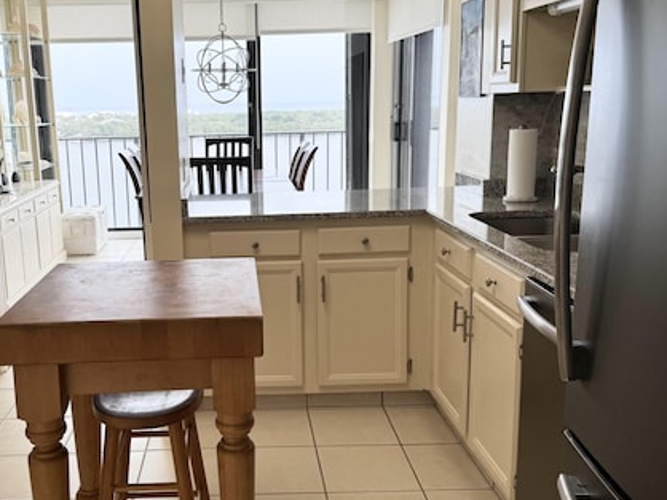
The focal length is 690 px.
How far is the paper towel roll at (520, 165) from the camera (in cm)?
298.8
